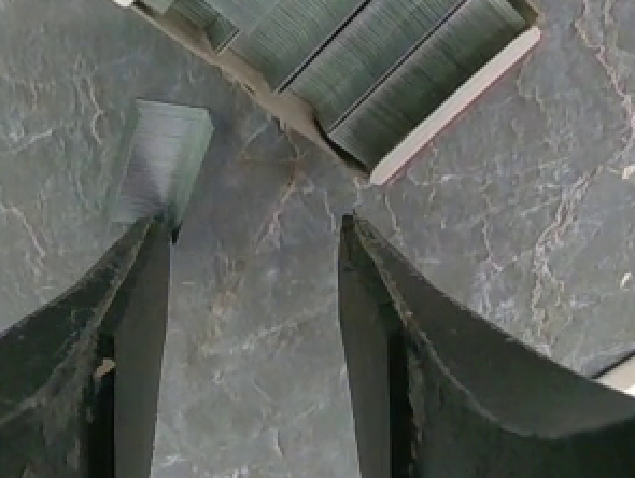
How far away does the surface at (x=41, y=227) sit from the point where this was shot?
Around 144mm.
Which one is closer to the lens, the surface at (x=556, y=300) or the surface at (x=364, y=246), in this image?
It looks like the surface at (x=364, y=246) is nearer.
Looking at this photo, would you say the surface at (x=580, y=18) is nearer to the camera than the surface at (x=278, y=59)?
No
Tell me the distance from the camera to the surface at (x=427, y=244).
Approximately 178mm.
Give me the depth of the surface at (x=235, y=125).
143mm, roughly.
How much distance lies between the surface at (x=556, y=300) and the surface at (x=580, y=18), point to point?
Best guess: 77mm.
